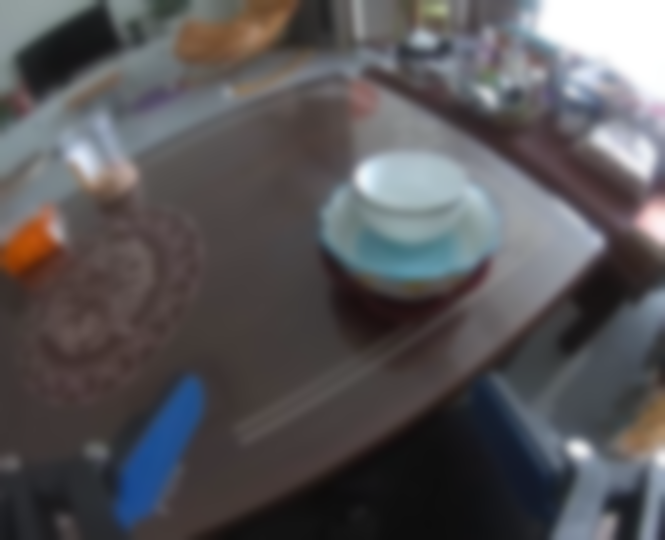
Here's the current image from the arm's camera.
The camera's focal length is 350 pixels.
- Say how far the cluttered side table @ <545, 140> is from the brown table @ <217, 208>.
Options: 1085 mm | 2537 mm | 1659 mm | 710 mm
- 710 mm
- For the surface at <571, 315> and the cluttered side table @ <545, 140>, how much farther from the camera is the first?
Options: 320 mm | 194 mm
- 194 mm
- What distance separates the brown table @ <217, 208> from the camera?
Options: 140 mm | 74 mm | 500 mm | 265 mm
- 500 mm
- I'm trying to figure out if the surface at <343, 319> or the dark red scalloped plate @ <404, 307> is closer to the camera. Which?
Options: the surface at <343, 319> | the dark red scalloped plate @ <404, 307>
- the dark red scalloped plate @ <404, 307>
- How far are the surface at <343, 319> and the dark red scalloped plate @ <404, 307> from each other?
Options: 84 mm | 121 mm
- 84 mm
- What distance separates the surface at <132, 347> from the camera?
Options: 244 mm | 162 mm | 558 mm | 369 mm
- 369 mm
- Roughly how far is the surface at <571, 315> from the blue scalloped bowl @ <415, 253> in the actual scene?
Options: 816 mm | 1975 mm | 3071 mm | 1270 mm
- 816 mm
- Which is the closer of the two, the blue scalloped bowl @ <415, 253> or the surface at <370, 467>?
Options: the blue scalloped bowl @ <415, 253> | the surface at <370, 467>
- the surface at <370, 467>
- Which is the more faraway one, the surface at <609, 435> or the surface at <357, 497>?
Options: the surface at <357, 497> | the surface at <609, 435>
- the surface at <609, 435>
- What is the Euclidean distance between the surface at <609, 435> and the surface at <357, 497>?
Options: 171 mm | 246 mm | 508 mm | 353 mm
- 508 mm
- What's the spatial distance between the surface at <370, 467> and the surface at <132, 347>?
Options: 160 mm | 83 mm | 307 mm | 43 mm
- 307 mm
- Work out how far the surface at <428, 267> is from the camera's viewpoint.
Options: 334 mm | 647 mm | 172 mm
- 334 mm
